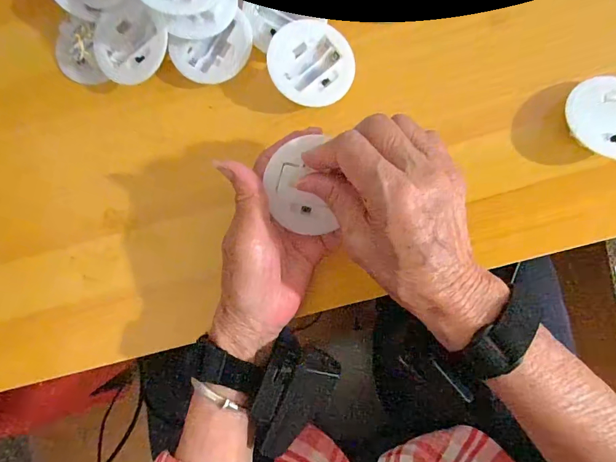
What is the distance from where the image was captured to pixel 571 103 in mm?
278

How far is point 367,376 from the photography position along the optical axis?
307mm

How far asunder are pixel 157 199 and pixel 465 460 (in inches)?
12.47

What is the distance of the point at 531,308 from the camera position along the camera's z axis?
37.8 centimetres

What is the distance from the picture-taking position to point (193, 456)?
0.239 meters

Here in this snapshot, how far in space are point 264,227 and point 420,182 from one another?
102mm

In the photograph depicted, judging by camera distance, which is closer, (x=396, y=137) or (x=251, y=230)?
(x=396, y=137)

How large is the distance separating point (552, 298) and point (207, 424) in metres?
0.329

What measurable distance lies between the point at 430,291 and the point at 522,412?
90mm

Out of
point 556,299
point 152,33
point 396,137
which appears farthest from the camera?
point 556,299

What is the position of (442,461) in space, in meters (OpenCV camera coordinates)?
(0.100, 0.172, 0.287)

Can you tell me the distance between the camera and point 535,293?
37.5 cm

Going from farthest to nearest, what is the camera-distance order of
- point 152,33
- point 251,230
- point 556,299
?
point 556,299
point 152,33
point 251,230

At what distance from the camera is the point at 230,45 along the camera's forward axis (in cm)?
30.6

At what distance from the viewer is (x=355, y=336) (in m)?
0.307

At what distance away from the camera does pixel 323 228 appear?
0.275 metres

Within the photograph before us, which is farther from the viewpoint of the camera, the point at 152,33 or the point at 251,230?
the point at 152,33

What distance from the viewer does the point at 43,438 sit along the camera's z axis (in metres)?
0.750

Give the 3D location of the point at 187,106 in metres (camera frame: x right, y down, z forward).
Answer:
(-0.102, -0.105, 0.323)

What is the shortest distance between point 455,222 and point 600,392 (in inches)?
4.80

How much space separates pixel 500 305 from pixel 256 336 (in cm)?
15.2

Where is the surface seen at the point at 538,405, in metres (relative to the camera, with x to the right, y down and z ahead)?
(0.126, 0.095, 0.209)

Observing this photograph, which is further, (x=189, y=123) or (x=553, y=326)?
(x=553, y=326)
